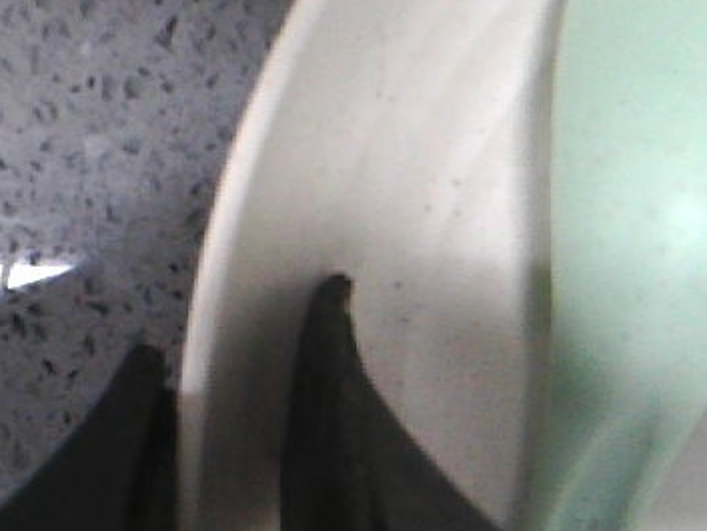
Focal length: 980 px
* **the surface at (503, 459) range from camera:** 146 millimeters
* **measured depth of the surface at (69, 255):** 132 millimeters
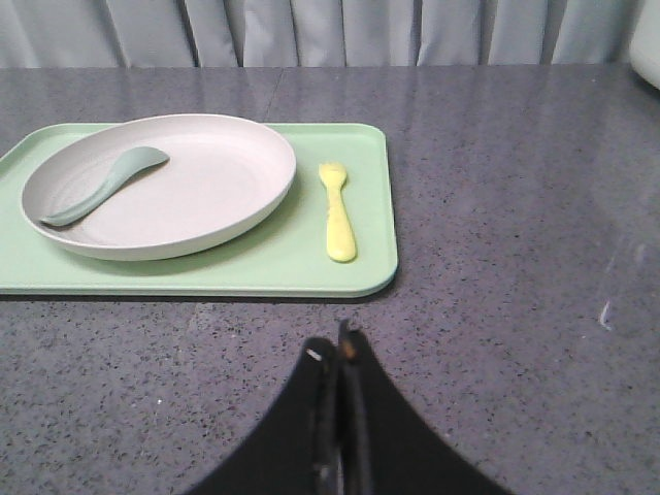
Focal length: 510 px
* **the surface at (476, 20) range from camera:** 695 millimeters
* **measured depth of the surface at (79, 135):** 562 millimeters
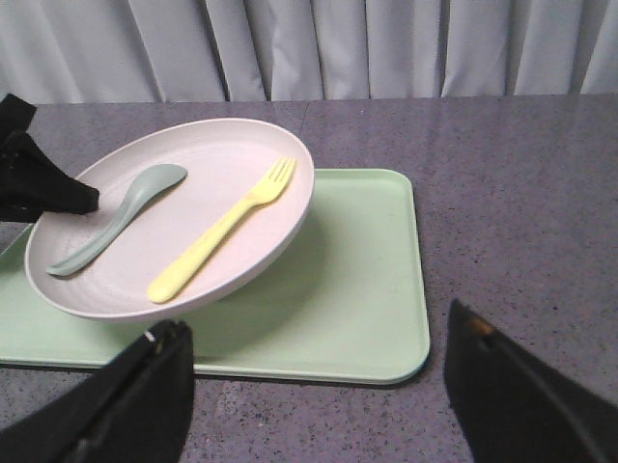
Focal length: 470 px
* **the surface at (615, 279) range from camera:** 380 millimeters
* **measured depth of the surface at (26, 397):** 327 millimeters
